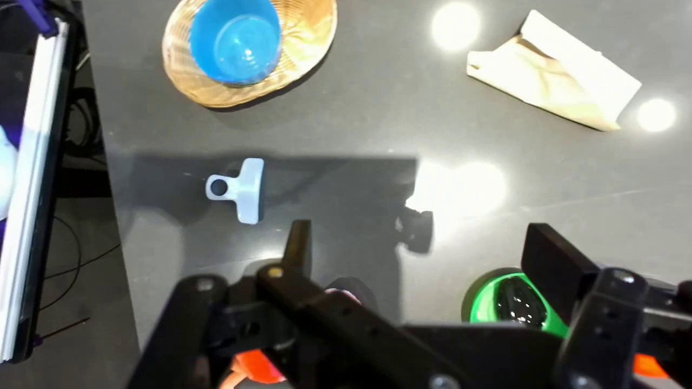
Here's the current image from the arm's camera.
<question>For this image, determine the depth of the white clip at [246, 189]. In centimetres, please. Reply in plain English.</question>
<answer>From the lens, the white clip at [246, 189] is about 52.8 centimetres away.</answer>
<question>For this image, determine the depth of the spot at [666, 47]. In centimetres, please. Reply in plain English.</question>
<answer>From the lens, the spot at [666, 47] is about 49.0 centimetres away.</answer>
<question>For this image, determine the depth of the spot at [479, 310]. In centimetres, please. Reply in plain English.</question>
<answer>From the lens, the spot at [479, 310] is about 50.7 centimetres away.</answer>
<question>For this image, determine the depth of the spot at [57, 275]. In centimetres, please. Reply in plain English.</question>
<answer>From the lens, the spot at [57, 275] is about 154.6 centimetres away.</answer>
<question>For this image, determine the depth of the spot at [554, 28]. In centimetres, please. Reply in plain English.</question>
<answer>From the lens, the spot at [554, 28] is about 49.8 centimetres away.</answer>
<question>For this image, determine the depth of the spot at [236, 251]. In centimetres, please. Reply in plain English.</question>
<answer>From the lens, the spot at [236, 251] is about 55.4 centimetres away.</answer>
